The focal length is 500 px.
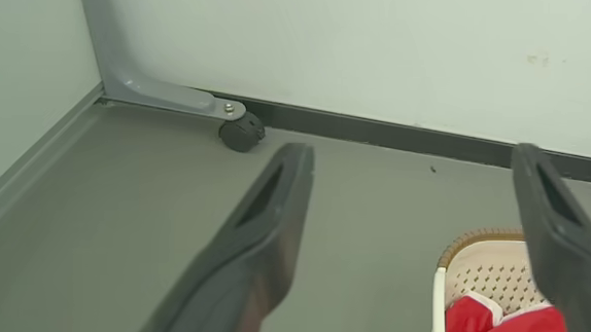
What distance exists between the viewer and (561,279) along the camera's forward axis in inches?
3.22

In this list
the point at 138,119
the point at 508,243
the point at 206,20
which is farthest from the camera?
the point at 138,119

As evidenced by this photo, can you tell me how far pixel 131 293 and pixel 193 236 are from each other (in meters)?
0.096

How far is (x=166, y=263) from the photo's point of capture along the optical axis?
652 mm

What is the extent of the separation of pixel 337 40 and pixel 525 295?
427 mm

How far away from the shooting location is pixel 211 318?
0.246 ft

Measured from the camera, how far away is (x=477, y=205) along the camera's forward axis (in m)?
0.717

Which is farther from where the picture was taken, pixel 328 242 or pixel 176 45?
pixel 176 45

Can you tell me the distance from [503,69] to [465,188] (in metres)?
0.193

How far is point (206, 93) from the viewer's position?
2.598 feet

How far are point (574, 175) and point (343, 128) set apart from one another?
387 mm

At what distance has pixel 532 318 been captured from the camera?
0.529 m

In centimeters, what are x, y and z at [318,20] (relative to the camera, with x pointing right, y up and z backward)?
(3.3, 20.6, -70.1)

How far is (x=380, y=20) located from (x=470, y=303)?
39.3 cm

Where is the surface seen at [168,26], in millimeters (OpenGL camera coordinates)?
(-181, 206, -770)

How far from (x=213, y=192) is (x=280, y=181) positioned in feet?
2.124

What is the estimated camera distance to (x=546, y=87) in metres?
0.671

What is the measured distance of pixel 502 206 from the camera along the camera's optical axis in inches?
28.06

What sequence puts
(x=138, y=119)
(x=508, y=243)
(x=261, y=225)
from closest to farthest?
(x=261, y=225)
(x=508, y=243)
(x=138, y=119)

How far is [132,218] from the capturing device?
70.5cm

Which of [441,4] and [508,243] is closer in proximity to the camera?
[508,243]

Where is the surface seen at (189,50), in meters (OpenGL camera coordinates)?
(-0.154, 0.175, -0.789)

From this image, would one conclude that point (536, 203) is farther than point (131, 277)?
No
